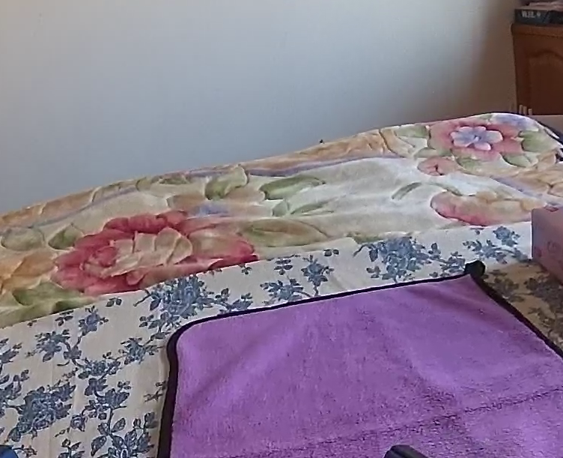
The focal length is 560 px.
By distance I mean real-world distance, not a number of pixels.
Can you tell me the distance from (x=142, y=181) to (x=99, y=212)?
0.109 metres

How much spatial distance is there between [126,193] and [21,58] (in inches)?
34.70

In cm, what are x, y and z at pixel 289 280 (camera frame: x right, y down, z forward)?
(0.8, 5.0, 54.0)

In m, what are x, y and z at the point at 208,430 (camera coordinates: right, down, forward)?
(-0.044, 0.125, 0.330)

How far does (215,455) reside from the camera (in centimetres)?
30.8

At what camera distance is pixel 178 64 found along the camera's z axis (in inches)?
62.64

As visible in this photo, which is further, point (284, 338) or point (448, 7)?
point (448, 7)

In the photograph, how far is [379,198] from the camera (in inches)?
31.07

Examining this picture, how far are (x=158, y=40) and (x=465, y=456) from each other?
151.3 centimetres

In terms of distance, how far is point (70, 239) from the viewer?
30.56 inches

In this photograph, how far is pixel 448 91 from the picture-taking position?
1.795 m

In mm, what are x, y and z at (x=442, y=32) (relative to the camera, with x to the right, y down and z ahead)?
(544, -661, 1727)

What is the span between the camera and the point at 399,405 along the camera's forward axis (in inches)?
13.21

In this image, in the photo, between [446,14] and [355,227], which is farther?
[446,14]

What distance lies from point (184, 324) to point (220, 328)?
0.045 m

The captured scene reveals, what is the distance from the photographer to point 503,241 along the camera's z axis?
579 mm

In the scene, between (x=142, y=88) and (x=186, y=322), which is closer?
(x=186, y=322)

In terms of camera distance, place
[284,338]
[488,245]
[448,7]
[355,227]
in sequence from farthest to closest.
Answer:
1. [448,7]
2. [355,227]
3. [488,245]
4. [284,338]

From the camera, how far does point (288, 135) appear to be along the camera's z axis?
1.734 m

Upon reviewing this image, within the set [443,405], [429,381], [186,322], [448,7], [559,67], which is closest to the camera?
[443,405]

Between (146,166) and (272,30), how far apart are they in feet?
1.861

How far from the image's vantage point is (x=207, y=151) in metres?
1.698

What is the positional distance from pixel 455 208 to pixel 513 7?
4.609 ft
